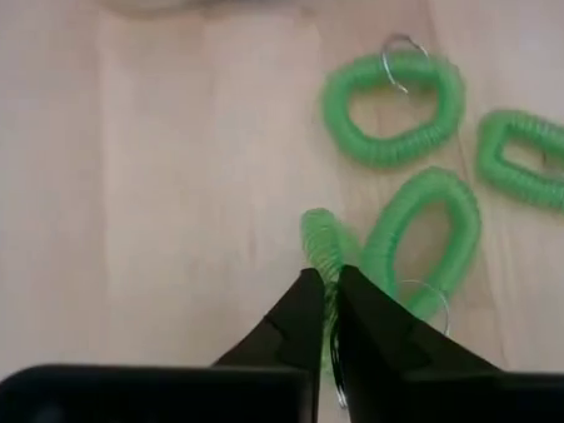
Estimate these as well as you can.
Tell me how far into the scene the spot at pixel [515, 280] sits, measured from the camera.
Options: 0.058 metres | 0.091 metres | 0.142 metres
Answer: 0.142 metres
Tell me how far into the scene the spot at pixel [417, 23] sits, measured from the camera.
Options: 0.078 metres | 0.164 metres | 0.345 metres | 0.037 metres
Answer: 0.164 metres
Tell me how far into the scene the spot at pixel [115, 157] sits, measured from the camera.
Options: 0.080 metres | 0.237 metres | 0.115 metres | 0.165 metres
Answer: 0.165 metres
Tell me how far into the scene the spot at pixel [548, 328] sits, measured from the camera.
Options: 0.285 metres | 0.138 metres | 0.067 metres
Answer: 0.138 metres
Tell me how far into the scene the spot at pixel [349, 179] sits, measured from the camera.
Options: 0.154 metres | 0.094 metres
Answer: 0.154 metres
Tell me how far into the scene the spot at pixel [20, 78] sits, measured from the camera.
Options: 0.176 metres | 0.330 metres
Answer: 0.176 metres
